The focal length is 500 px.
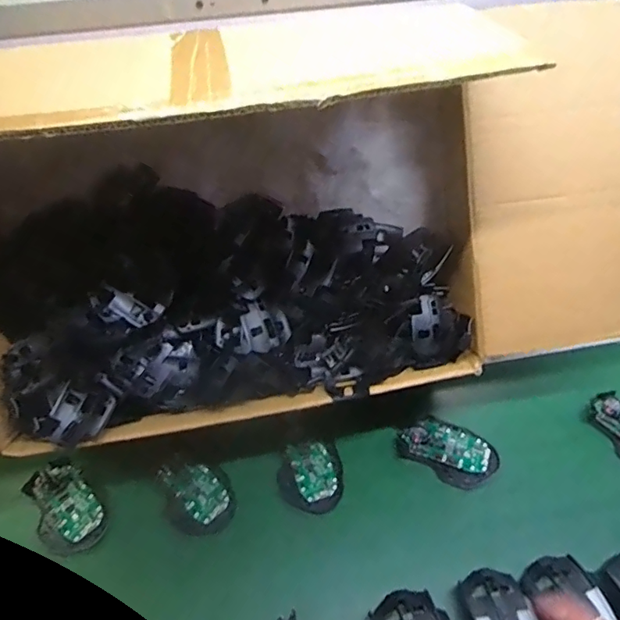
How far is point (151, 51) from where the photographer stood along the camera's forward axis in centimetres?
46.3

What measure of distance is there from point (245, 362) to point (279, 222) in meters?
0.16

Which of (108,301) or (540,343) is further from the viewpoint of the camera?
(540,343)

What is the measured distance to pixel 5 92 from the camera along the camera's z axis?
43.4 cm

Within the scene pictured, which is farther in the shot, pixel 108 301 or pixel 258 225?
pixel 258 225

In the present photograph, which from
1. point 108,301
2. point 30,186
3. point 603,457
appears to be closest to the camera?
point 108,301

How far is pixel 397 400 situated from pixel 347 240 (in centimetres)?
21.4

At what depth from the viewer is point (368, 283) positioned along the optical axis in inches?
22.05

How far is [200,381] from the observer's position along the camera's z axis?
537 mm

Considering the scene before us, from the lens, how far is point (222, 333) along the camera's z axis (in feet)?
1.83

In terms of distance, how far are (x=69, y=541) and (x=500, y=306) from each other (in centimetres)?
52.0

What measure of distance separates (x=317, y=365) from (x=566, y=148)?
344 millimetres

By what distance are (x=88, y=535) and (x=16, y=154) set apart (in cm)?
40.1

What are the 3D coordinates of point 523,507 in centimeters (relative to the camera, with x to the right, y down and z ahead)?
(23.1, 21.4, 54.2)

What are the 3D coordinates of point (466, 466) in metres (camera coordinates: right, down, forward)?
(0.181, 0.181, 0.580)

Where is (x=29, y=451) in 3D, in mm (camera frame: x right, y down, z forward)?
(-274, 138, 490)

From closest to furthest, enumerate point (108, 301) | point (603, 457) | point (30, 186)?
1. point (108, 301)
2. point (30, 186)
3. point (603, 457)

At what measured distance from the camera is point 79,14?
0.55 m

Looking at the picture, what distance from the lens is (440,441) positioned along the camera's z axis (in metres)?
0.60

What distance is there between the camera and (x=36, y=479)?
1.868ft

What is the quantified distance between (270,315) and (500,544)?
338 millimetres

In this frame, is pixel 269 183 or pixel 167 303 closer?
pixel 167 303

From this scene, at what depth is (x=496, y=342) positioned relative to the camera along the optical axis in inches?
20.83
